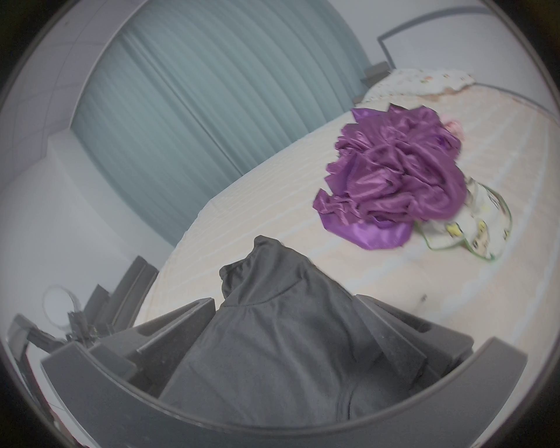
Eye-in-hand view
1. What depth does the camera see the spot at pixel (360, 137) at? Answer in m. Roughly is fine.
0.25 meters
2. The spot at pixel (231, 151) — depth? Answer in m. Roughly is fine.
1.35 meters
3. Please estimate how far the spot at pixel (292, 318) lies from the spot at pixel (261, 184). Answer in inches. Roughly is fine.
24 inches
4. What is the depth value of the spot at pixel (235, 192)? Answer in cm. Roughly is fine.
91 centimeters
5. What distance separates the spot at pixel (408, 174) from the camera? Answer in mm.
135 millimeters
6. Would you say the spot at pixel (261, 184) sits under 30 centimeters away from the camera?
No
